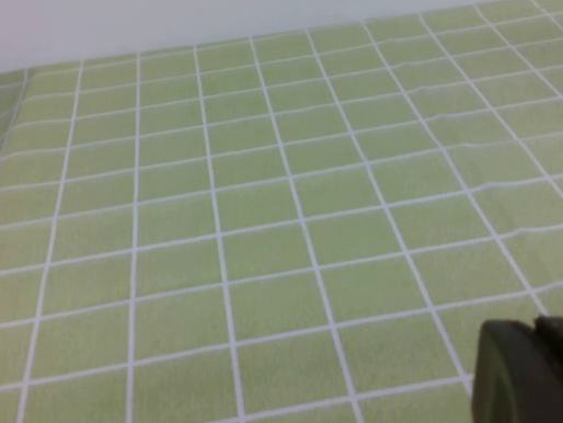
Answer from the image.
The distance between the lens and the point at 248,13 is 0.633 m.
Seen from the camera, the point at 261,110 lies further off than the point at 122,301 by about 0.156 m.
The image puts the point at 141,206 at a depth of 0.445 m.
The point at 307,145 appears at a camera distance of 0.487 m.
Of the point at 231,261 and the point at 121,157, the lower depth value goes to the point at 231,261.
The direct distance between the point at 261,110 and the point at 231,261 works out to 0.178 m.
